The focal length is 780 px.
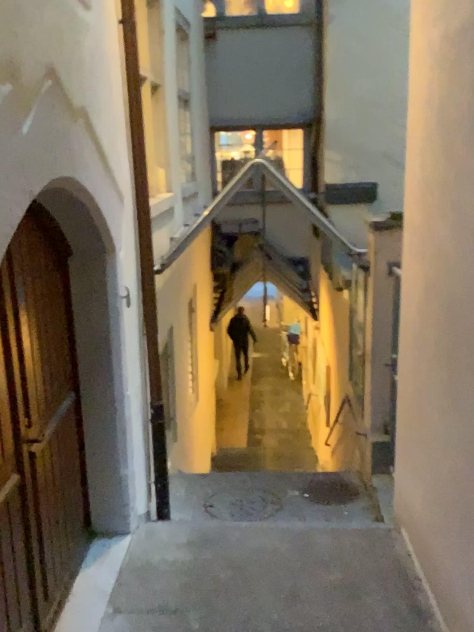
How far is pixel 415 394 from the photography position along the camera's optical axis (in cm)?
447

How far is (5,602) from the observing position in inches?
126

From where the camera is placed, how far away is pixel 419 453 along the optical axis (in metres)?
4.37

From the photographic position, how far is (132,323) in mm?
4928

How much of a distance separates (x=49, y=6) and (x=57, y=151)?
0.58 meters

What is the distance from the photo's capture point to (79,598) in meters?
4.09

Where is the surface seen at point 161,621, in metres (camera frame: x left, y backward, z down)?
(0.38, -3.85, 1.54)

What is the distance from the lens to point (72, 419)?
4634mm

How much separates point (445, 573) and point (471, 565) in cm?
53

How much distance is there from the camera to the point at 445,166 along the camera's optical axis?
12.1 feet

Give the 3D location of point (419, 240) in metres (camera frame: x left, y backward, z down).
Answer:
(-0.99, -4.32, -0.41)

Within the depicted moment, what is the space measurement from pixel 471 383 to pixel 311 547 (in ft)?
6.27

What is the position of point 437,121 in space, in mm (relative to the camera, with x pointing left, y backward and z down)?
(-957, -3807, -922)

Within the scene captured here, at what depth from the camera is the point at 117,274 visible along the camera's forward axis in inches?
184

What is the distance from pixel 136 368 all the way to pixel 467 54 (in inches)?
106

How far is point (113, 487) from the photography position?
486cm

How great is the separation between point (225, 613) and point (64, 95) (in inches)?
103
